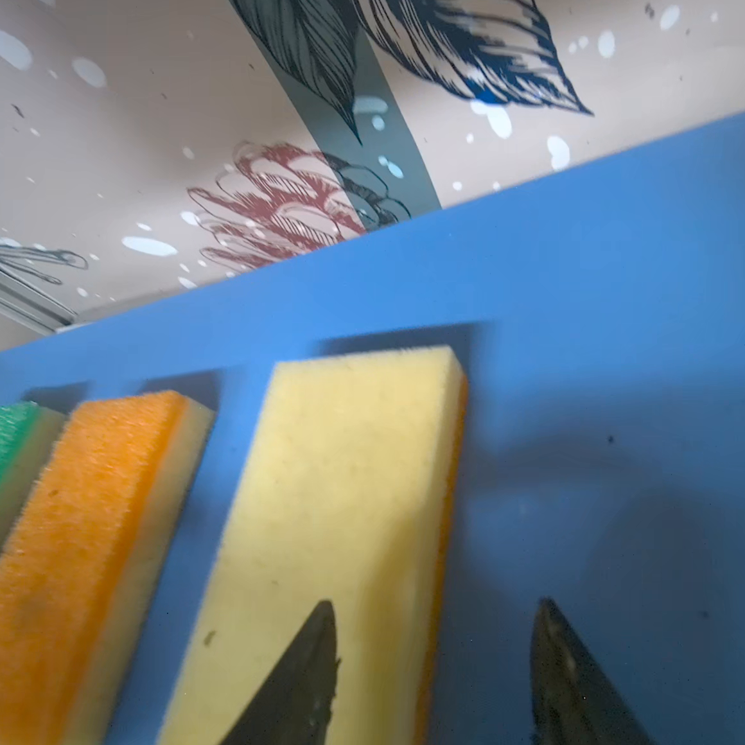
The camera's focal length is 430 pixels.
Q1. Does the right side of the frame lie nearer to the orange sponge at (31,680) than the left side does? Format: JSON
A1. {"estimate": "no"}

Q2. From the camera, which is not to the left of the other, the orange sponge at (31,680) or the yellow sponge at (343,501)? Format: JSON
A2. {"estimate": "the yellow sponge"}

